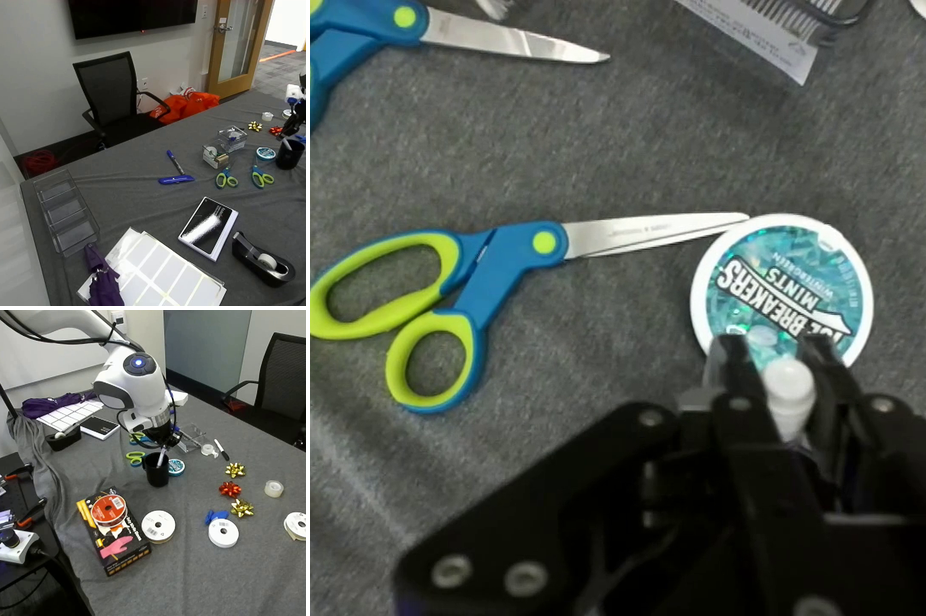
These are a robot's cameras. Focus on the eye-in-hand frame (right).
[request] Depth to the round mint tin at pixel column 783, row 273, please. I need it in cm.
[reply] 26.4 cm
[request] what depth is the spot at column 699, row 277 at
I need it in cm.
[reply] 26.9 cm
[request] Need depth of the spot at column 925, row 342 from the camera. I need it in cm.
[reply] 27.6 cm
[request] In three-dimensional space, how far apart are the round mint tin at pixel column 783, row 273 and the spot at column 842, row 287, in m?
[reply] 0.026 m
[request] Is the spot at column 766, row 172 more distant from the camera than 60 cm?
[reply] no
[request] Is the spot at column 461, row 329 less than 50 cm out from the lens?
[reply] yes
